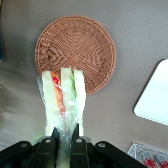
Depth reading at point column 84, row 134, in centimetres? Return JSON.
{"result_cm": 67.0}
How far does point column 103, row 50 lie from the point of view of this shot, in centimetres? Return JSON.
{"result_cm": 51.4}
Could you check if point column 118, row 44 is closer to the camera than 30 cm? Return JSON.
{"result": false}
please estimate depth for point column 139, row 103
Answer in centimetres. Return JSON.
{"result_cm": 59.1}
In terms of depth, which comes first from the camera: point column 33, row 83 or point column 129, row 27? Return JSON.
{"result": "point column 129, row 27"}
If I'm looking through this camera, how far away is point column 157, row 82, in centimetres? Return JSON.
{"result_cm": 55.6}
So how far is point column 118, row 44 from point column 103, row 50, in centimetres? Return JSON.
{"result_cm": 6.0}
